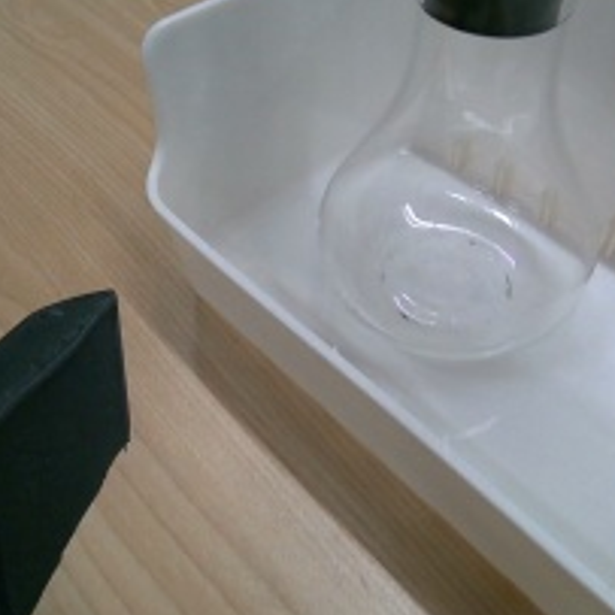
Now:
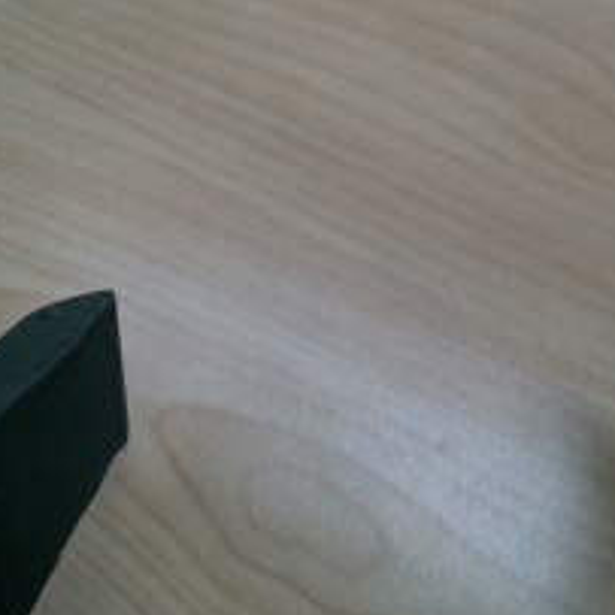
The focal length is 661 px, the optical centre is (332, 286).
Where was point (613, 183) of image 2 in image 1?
out of view
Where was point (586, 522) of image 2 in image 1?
out of view
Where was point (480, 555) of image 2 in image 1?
out of view
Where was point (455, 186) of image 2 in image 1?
out of view
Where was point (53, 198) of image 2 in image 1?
out of view
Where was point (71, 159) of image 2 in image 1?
out of view
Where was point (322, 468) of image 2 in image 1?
out of view
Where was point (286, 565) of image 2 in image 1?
out of view
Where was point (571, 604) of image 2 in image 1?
out of view
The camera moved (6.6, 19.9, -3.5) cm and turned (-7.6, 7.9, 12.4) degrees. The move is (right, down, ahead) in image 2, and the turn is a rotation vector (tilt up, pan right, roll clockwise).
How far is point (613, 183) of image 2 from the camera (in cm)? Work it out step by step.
Match in image 1: out of view, so can't triangulate
Depth: about 14.0 cm
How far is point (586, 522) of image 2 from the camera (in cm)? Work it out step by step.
Match in image 1: out of view, so can't triangulate
Depth: about 10.4 cm
